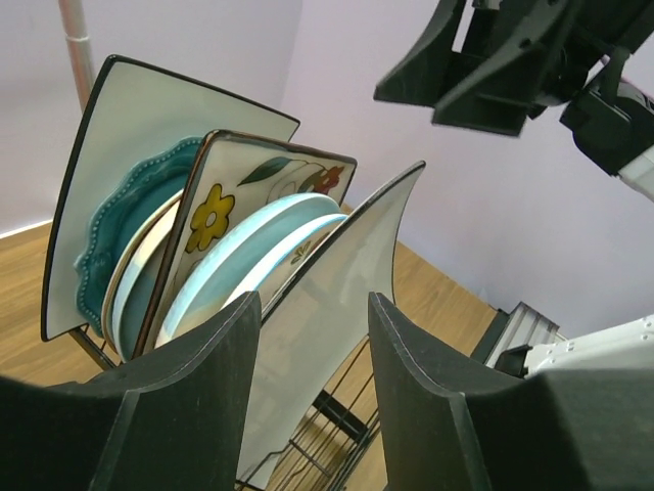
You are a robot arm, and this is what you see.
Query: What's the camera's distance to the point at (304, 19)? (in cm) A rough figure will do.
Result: The camera is 88 cm from the point at (304, 19).
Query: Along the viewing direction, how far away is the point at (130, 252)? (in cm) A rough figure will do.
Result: Maybe 26 cm.
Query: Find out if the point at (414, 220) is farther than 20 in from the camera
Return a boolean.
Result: true
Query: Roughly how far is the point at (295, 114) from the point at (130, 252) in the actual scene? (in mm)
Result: approx 829 mm
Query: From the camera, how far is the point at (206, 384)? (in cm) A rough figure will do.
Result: Its depth is about 8 cm.
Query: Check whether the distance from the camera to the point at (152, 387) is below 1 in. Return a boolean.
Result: false
